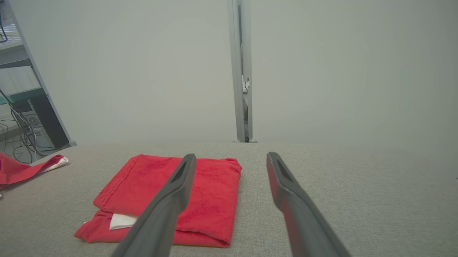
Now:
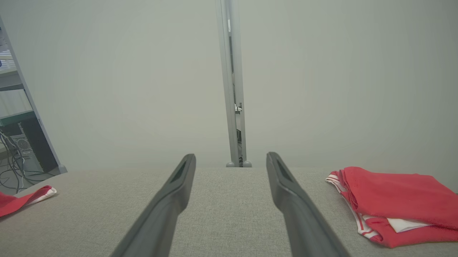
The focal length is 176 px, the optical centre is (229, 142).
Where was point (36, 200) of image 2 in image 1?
[49, 168]
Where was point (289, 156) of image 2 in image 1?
[296, 134]
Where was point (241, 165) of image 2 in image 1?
[247, 141]
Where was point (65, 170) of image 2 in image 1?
[74, 144]
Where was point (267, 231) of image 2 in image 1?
[271, 197]
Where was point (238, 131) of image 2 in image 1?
[245, 110]
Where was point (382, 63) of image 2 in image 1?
[401, 37]
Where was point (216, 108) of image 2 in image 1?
[223, 84]
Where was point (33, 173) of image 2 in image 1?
[45, 149]
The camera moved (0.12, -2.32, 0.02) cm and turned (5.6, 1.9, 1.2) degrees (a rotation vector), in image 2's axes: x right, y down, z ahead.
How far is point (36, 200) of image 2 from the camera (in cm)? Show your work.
In image 1: (49, 168)
Lens distortion: too large to triangulate
Depth ≈ 38.5 cm
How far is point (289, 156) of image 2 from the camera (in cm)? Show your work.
In image 1: (296, 134)
Lens distortion: small
With the camera's turn undone = (296, 134) rotated by (-5.6, -1.9, -1.2) degrees = (289, 150)
Shift in y = 150 - 156 = -6 px, too small to triangulate
Depth ≈ 74.1 cm
